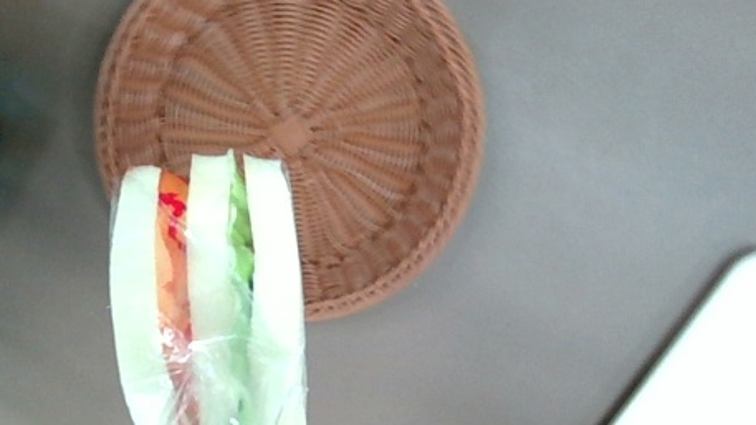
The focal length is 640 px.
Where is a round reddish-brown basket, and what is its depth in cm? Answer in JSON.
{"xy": [291, 45], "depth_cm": 50.1}
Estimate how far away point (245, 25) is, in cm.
49.9
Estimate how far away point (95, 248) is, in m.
0.57
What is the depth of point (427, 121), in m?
0.52
